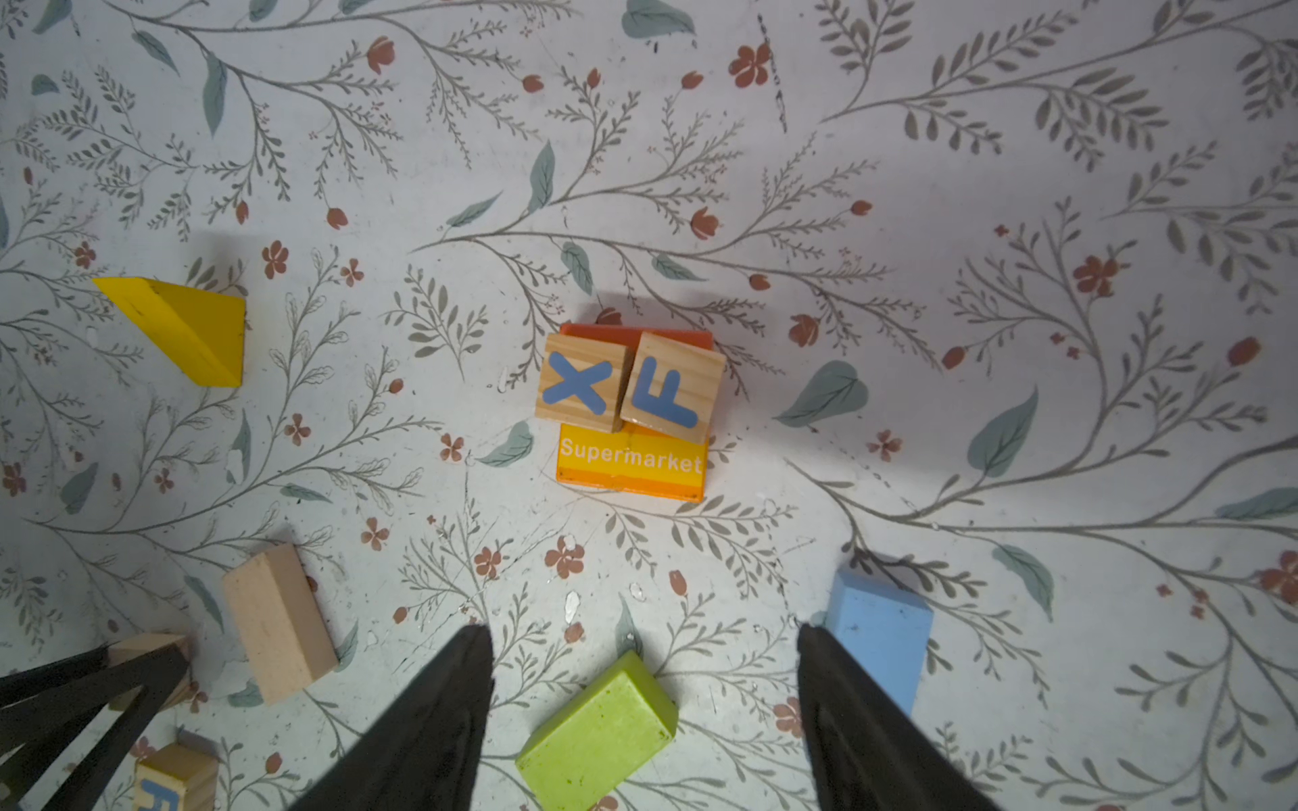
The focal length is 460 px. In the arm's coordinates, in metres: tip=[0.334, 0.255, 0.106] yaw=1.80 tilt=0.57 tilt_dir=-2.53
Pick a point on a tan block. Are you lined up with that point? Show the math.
Tan block: at (268, 593)
Going straight down, the gripper lands at: (692, 543)
Offset right in the picture ~ -0.189 m
Offset up in the picture ~ -0.027 m
Picture right, in the arm's axes = (cos(yaw), sin(yaw)) = (cos(1.80), sin(1.80)) = (-0.227, 0.974)
Picture up, in the arm's axes = (-sin(yaw), cos(yaw)) = (-0.974, -0.227)
Move = offset right * picture right + offset up * picture up = -0.189 * (-0.227, 0.974) + (-0.027) * (-0.974, -0.227) = (0.069, -0.178) m
New position = tip + move = (0.334, 0.255) + (0.069, -0.178) = (0.403, 0.077) m
Length of the move = sqrt(0.069**2 + (-0.178)**2) = 0.191 m
Lined up (within 0.02 m)? 0.191 >= 0.02, so no
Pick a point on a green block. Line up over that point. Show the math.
Green block: at (615, 724)
Going straight down, the gripper lands at: (692, 543)
Offset right in the picture ~ -0.028 m
Offset up in the picture ~ -0.062 m
Picture right, in the arm's axes = (cos(yaw), sin(yaw)) = (cos(1.80), sin(1.80)) = (-0.227, 0.974)
Picture up, in the arm's axes = (-sin(yaw), cos(yaw)) = (-0.974, -0.227)
Move = offset right * picture right + offset up * picture up = -0.028 * (-0.227, 0.974) + (-0.062) * (-0.974, -0.227) = (0.067, -0.013) m
New position = tip + move = (0.334, 0.255) + (0.067, -0.013) = (0.401, 0.242) m
Length of the move = sqrt(0.067**2 + (-0.013)**2) = 0.068 m
Lined up to begin with (within 0.02 m)? 0.068 >= 0.02, so no
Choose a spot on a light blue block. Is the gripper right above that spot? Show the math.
Light blue block: at (881, 618)
Going straight down, the gripper lands at: (692, 543)
Offset right in the picture ~ 0.066 m
Offset up in the picture ~ -0.017 m
Picture right, in the arm's axes = (cos(yaw), sin(yaw)) = (cos(1.80), sin(1.80)) = (-0.227, 0.974)
Picture up, in the arm's axes = (-sin(yaw), cos(yaw)) = (-0.974, -0.227)
Move = offset right * picture right + offset up * picture up = 0.066 * (-0.227, 0.974) + (-0.017) * (-0.974, -0.227) = (0.002, 0.068) m
New position = tip + move = (0.334, 0.255) + (0.002, 0.068) = (0.336, 0.323) m
Length of the move = sqrt(0.002**2 + 0.068**2) = 0.068 m
Lined up (within 0.02 m)? 0.068 >= 0.02, so no
